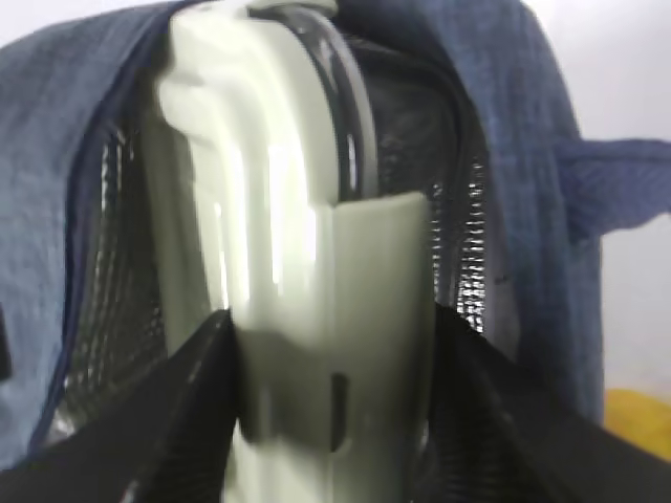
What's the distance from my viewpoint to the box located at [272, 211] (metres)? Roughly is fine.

0.08m

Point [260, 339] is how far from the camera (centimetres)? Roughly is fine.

9cm

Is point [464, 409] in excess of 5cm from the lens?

Yep

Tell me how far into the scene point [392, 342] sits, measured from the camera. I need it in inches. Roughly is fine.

3in

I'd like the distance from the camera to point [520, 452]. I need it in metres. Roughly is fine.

0.07m

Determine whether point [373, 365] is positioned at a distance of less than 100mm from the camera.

Yep

